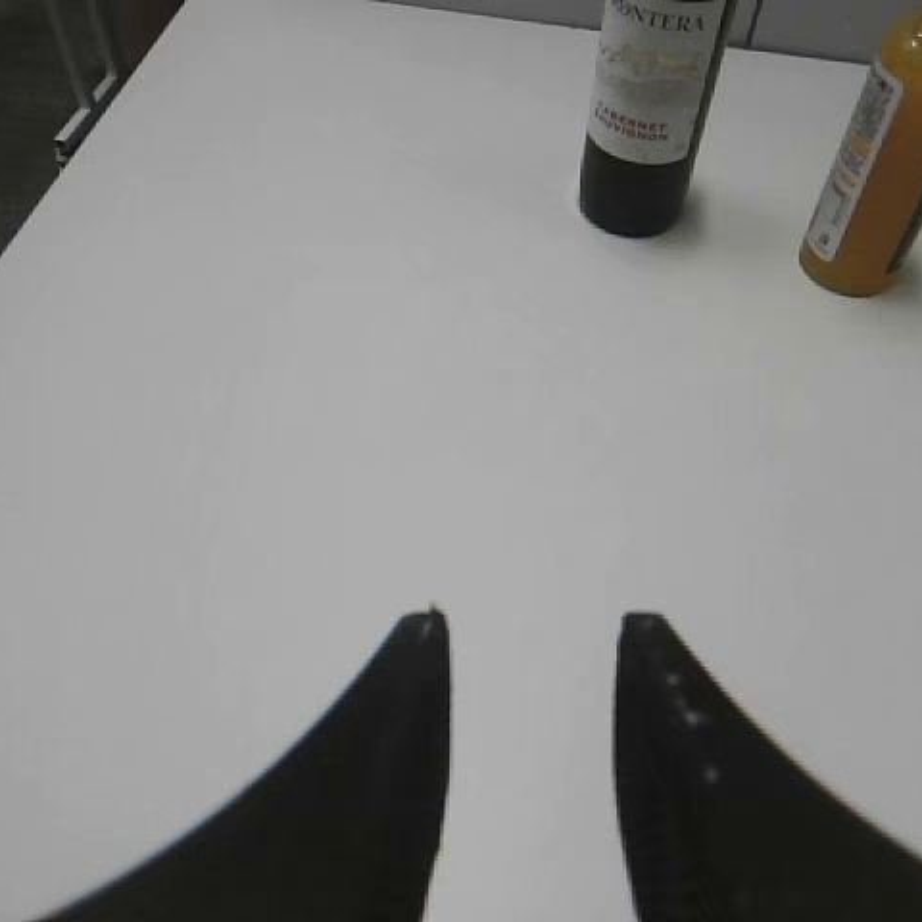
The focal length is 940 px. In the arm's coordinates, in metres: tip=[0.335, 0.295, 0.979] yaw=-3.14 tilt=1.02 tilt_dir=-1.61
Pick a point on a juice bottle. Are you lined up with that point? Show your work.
Juice bottle: pixel (897, 154)
Spot straight below the gripper: below the image
Gap right in the image ≈ 0.186 m
Gap up in the image ≈ 0.336 m
Image right, in the arm's axes = (cos(yaw), sin(yaw)) = (cos(-3.14), sin(-3.14)) = (-1.000, -0.002)
Image up, in the arm's axes = (-sin(yaw), cos(yaw)) = (0.002, -1.000)
Move = gap right * image right + gap up * image up = 0.186 * (-1.000, -0.002) + 0.336 * (0.002, -1.000) = (-0.185, -0.336) m
New position = tip + move = (0.335, 0.295) + (-0.185, -0.336) = (0.150, -0.041) m
Length of the move = sqrt((-0.185)^2 + (-0.336)^2) = 0.384 m
Lined up (within 0.02 m)? 0.384 >= 0.02, so no
